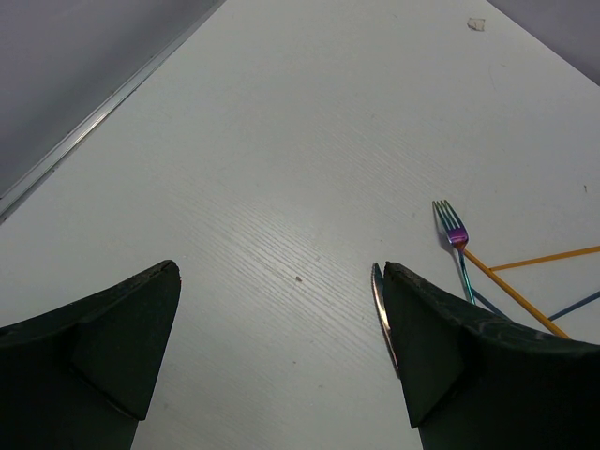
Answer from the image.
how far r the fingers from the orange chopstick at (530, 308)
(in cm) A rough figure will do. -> Looks like 39 centimetres.
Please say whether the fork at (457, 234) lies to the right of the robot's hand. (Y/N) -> Y
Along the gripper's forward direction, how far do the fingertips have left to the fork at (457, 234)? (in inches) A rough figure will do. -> 7 inches more.
